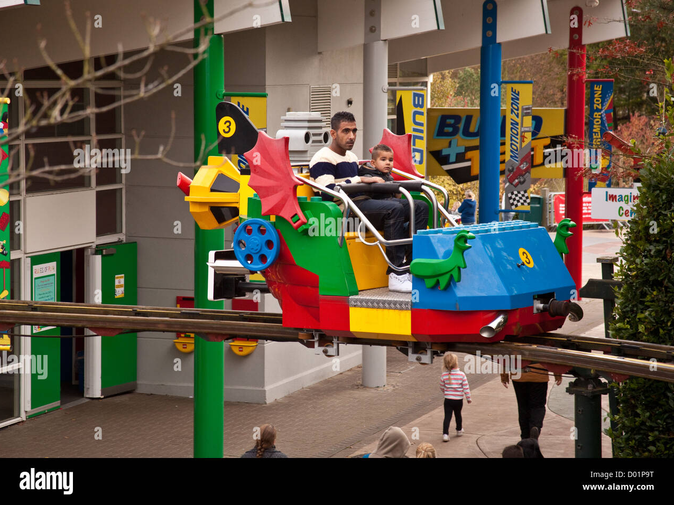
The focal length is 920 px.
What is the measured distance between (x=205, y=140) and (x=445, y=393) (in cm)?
467

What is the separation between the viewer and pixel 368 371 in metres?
16.1

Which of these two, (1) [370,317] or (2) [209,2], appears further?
(2) [209,2]

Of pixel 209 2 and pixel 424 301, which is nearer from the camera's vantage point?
pixel 424 301

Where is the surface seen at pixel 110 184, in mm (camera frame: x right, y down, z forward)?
(-3790, -1144, 15421)

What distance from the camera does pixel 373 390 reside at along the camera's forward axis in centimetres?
1600

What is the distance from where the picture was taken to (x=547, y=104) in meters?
45.5

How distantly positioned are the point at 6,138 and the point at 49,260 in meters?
10.8

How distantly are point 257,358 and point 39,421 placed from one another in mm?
3469

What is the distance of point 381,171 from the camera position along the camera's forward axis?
8211mm

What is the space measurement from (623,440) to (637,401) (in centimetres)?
35

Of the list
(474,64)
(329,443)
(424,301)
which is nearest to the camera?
(424,301)

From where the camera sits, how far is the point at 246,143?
8.79m

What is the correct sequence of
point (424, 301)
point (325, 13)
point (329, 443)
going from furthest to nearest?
point (325, 13), point (329, 443), point (424, 301)

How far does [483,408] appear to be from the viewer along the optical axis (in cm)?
1454

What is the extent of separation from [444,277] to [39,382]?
30.1ft

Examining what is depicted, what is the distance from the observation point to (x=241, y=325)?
8398mm

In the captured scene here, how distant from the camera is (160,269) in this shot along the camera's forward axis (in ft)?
51.4

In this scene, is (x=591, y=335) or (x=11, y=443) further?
(x=591, y=335)

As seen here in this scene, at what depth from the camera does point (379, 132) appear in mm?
15500

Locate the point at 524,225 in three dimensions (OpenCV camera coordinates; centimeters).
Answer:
(160, -23, 784)

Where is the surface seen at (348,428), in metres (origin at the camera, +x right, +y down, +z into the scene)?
(0.17, 2.62, 13.76)
